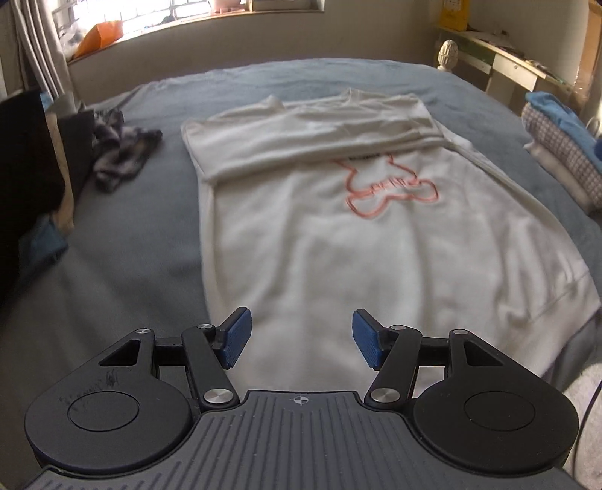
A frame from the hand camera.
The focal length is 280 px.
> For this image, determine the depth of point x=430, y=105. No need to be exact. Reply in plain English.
In camera coordinates, point x=430, y=105 has a depth of 0.54 metres.
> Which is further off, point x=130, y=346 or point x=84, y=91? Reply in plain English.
From the camera's viewpoint, the farther of point x=130, y=346 and point x=84, y=91 is point x=84, y=91.
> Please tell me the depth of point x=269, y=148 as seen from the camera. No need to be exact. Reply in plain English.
Relative to the camera, point x=269, y=148 sits at a depth of 0.37 metres.
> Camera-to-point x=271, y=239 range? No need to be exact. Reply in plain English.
The range from the camera to point x=271, y=239 is 0.29 metres.
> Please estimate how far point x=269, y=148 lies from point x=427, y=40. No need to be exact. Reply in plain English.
distance from point x=269, y=148 to point x=427, y=40 is roughly 1.55 metres
